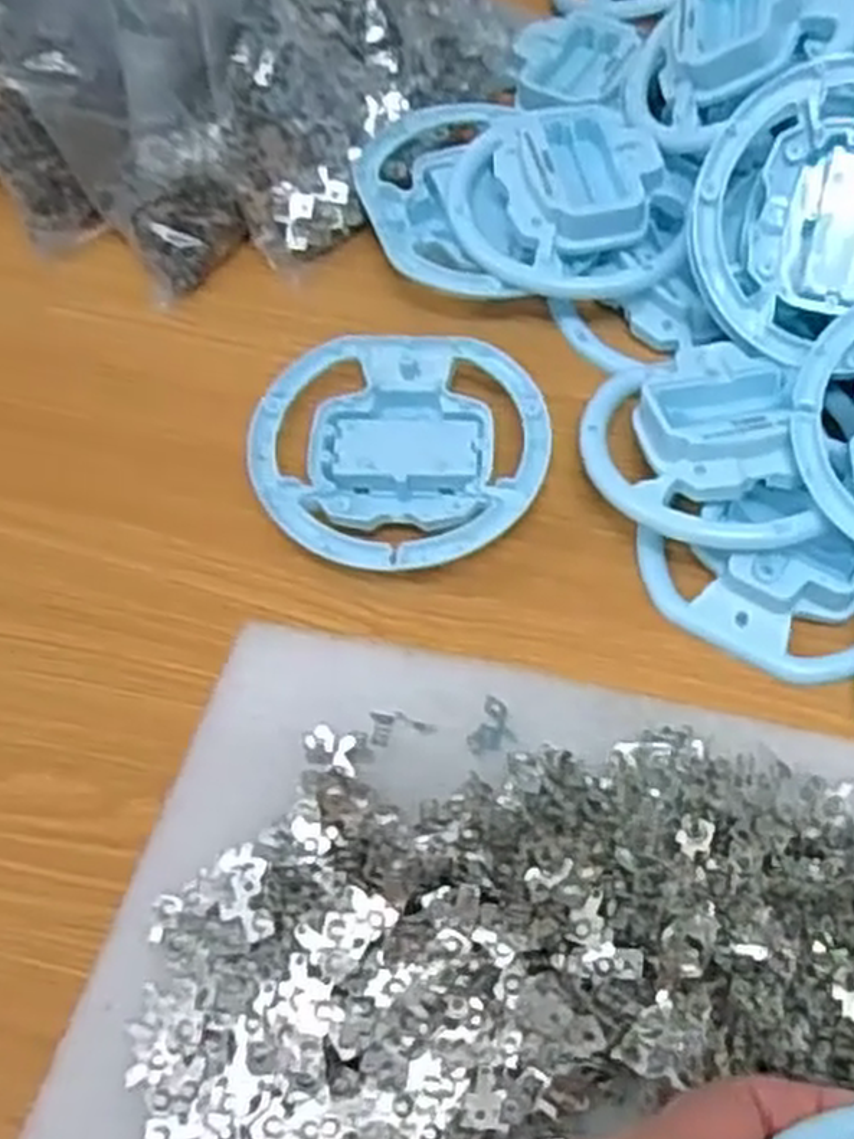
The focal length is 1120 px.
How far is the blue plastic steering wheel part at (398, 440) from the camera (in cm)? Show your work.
Edges: (245, 453), (550, 453)
Real size ≈ 11.3 cm
Apparent size = 550 - 245 = 305 px
Depth = focal length · real size / apparent size = 1120 · 11.3 / 305 = 41.5 cm
